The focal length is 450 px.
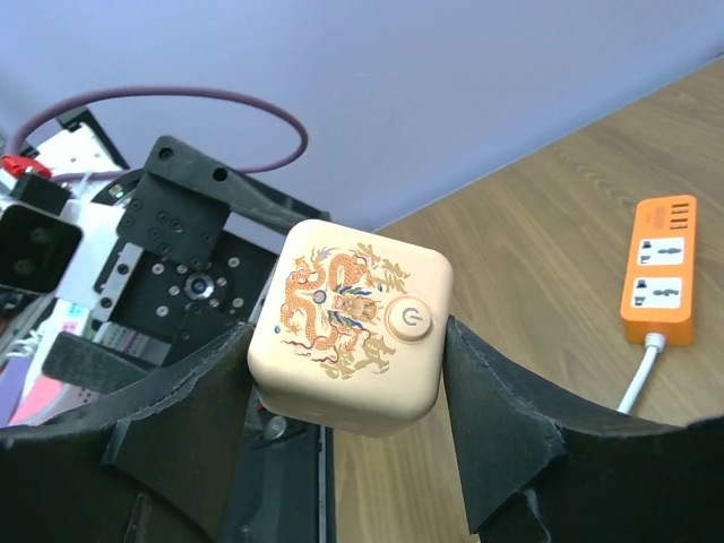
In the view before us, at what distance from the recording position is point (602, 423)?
66 mm

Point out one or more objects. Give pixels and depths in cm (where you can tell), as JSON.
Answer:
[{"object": "orange power strip", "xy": [657, 265], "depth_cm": 38.5}, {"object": "cube adapter", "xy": [352, 338], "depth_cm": 13.0}, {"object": "white cable", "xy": [637, 380]}]

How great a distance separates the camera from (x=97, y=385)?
21.4 centimetres

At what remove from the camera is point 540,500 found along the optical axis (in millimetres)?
66

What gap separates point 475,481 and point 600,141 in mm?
627

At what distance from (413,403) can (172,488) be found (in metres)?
0.065

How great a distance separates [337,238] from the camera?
14.5cm

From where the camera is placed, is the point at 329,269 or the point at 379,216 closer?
the point at 329,269

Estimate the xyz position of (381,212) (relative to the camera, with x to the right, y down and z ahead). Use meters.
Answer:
(0.030, -0.108, 0.773)

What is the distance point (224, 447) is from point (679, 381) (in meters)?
0.357

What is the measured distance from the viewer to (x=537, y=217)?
21.94 inches

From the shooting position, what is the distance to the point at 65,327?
74.0 centimetres

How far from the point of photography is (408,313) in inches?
5.28

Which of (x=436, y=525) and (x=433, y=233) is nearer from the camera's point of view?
(x=436, y=525)

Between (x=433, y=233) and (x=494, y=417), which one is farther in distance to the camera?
(x=433, y=233)

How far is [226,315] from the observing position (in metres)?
0.247

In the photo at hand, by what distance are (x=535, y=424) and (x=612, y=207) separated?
1.696 ft

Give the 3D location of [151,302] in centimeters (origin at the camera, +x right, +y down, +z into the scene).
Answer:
(-11.6, 1.5, 24.1)
